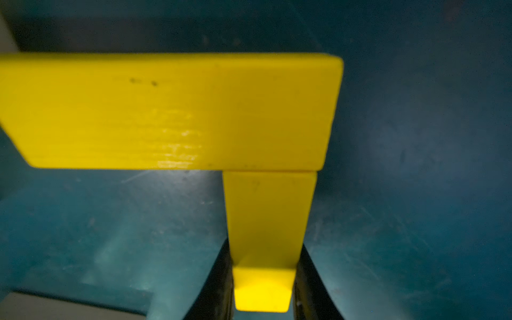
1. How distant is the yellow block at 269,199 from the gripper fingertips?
approximately 0.049 metres
